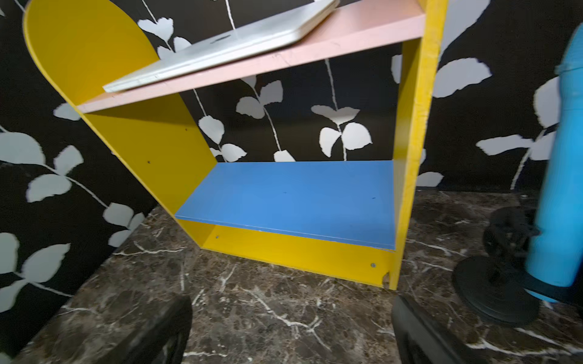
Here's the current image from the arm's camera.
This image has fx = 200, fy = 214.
Checking: how far is pixel (56, 118) from my camera right now? Answer in a sentence.
Answer: As far as I can tell, pixel (56, 118) is 57.8 cm from the camera.
Estimate the distance from the camera to the black round stand at (492, 294). Answer in a sentence.
Answer: The distance from the camera to the black round stand at (492, 294) is 34.5 cm.
I'd like to know the distance between the black round stand at (492, 294) and pixel (441, 73). Answer in a sentence.
Answer: From the black round stand at (492, 294) to pixel (441, 73) it is 38.1 cm.
Along the viewing direction, how far away is pixel (352, 99)? Answer in a sentence.
Answer: The depth at pixel (352, 99) is 47.9 cm.
What's the depth to pixel (437, 333)? Answer in a sentence.
Answer: The z-distance from the camera to pixel (437, 333) is 6.8 cm.
What's the additional depth of pixel (177, 143) compared with pixel (441, 73)? Answer in a sentence.
Answer: With pixel (441, 73) set to zero depth, pixel (177, 143) sits at 10.7 cm.
Give an estimate of the distance between pixel (437, 333) and pixel (56, 118). Answer in a sentence.
Answer: The real-world distance between pixel (437, 333) and pixel (56, 118) is approximately 90.2 cm.
camera to pixel (135, 247) distance pls
Answer in a sentence.
Answer: The camera sees pixel (135, 247) at a depth of 67.5 cm.
